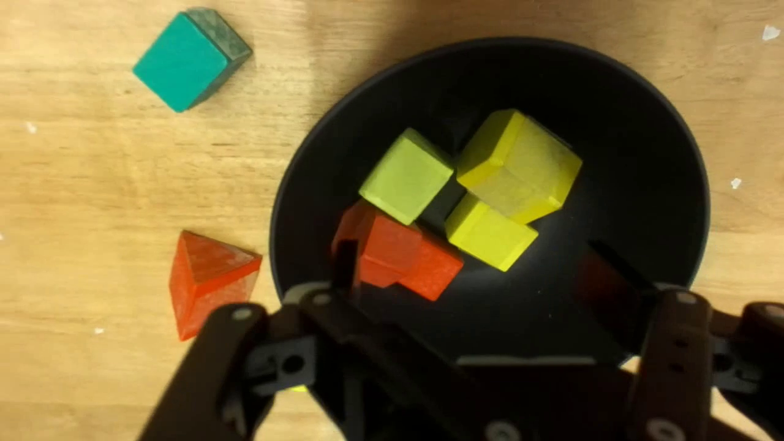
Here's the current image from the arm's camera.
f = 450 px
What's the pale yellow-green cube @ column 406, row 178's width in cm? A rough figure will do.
4
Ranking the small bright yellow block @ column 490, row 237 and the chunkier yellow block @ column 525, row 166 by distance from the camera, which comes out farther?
small bright yellow block
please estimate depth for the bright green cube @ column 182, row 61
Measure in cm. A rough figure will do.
17
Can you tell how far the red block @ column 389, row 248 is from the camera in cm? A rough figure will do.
21
